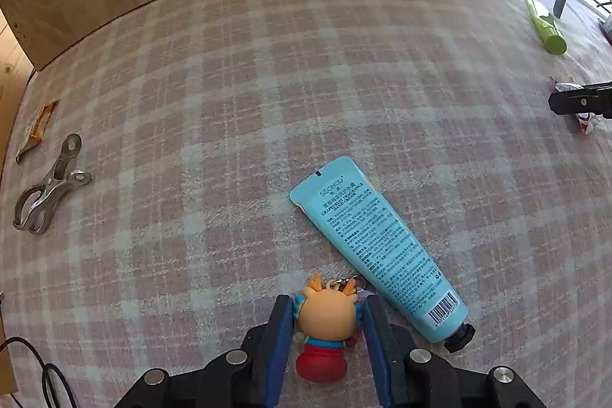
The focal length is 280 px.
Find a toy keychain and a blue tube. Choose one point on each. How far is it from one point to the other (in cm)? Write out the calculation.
Toy keychain: at (327, 330), depth: about 11.2 cm
Blue tube: at (376, 247), depth: about 12.3 cm
Difference in the image plane: about 4.1 cm
Depth difference = 12.3 - 11.2 = 1.1 cm
Straight-line distance = sqrt(difference in the image plane^2 + depth difference^2) = sqrt(4.1^2 + 1.1^2) = 4.2 cm
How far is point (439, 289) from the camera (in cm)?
12.0
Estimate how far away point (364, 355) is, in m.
0.123
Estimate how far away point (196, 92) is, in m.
0.142
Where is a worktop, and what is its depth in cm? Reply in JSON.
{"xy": [242, 113], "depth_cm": 14.0}
